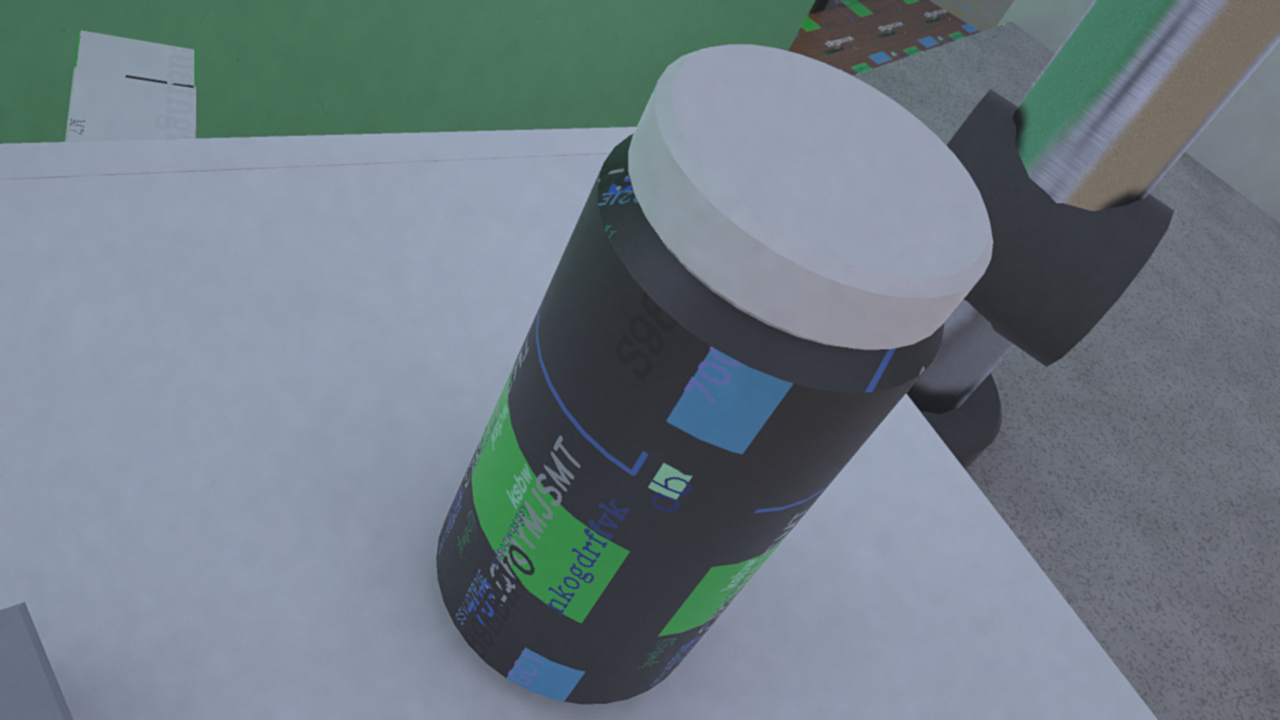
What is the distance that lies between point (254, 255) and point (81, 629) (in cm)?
11.3

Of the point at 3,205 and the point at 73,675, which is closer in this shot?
the point at 73,675

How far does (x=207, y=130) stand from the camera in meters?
0.810

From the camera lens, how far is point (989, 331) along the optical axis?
1.970 ft

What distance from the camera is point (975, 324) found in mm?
598

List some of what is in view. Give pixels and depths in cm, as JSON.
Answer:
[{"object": "jar", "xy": [703, 365], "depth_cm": 16.1}]

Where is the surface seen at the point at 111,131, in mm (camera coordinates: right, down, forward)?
(-173, -75, 357)

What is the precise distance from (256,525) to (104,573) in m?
0.031

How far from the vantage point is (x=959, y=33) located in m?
2.899

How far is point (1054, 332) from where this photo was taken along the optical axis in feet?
1.852

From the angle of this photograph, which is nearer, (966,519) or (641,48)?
(966,519)

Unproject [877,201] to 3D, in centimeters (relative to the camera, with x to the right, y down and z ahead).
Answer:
(3.6, -2.4, 16.4)

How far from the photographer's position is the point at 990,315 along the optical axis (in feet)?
1.923

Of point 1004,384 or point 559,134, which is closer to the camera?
point 559,134

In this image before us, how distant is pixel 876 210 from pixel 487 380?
152 millimetres

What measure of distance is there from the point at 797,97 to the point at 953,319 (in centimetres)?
44.9

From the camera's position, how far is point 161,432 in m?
0.245

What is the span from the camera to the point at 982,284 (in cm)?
57.2
